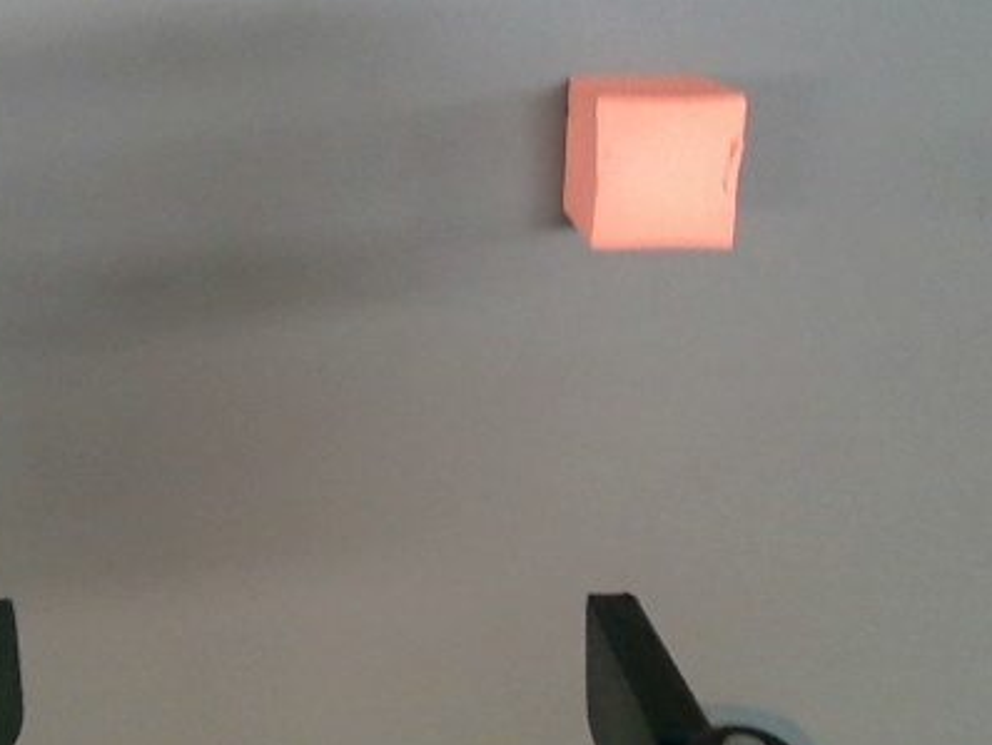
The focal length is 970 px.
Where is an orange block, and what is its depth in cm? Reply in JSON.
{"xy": [651, 138], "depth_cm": 39.3}
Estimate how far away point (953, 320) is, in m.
0.466
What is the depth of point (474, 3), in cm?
42.5
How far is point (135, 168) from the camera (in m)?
0.452
